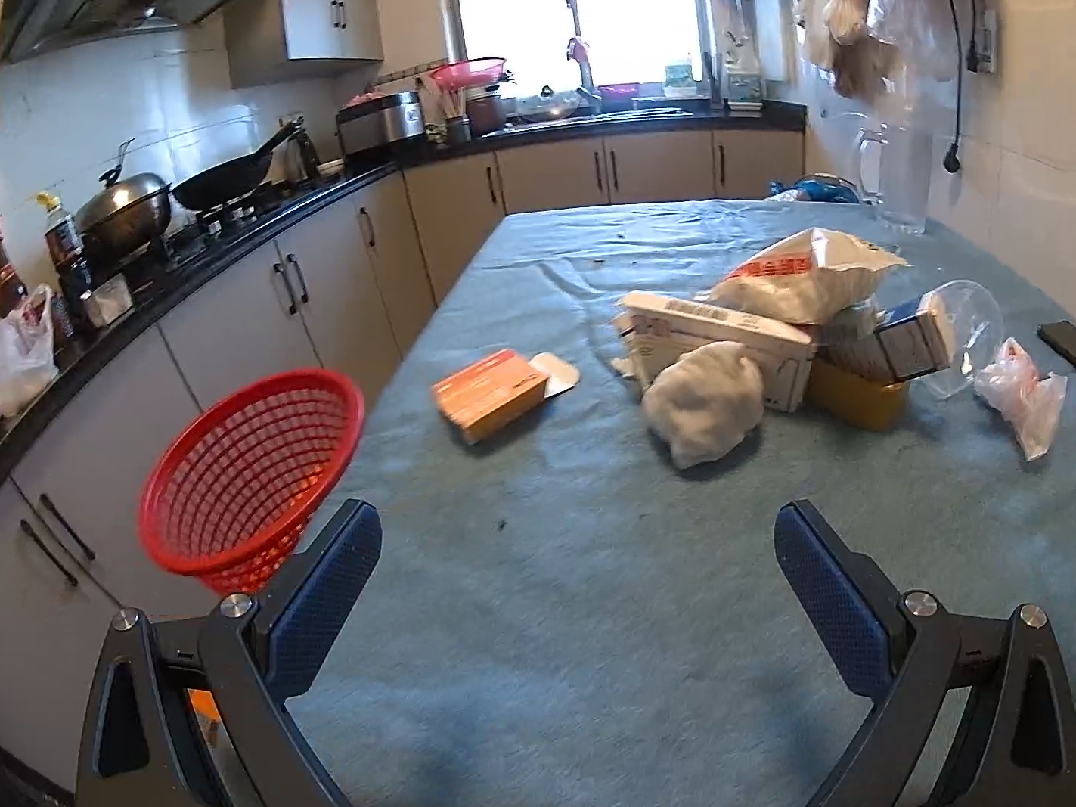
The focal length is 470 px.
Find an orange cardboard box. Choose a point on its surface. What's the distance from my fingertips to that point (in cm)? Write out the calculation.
Where the fingertips would meet: pixel (578, 489), depth ≈ 13.1 cm
Orange cardboard box: pixel (500, 388), depth ≈ 25.9 cm
Forward = object depth - fingertip depth = 25.9 - 13.1 = 12.8 cm
Right of the fingertips ≈ -4.4 cm
Down from the fingertips ≈ -2.3 cm
Total distance = √(forward² + right² + down²) = √(12.8² + (-4.4)² + (-2.3)²) = 13.7 cm
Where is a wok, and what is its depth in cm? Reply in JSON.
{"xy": [235, 177], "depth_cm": 88.4}
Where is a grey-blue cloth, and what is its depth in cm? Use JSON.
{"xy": [575, 647], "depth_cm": 15.1}
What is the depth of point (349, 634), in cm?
15.7
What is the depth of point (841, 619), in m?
0.07
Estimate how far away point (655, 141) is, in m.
1.41
